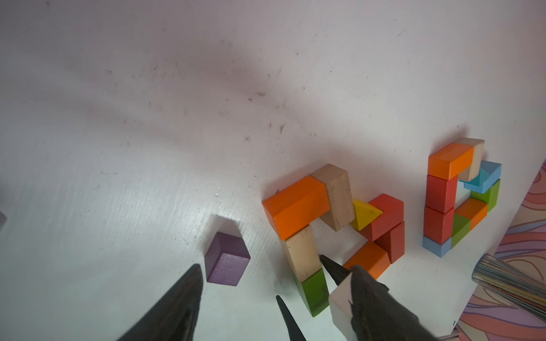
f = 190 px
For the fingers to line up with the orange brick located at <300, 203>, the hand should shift 25 mm right.
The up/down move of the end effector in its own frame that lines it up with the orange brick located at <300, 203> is 20 mm down.
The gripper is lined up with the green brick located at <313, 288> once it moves 46 mm right and 126 mm down.
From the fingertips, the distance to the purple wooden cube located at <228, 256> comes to 79 mm.
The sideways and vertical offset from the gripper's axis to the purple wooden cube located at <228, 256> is 38 mm left and 48 mm down.
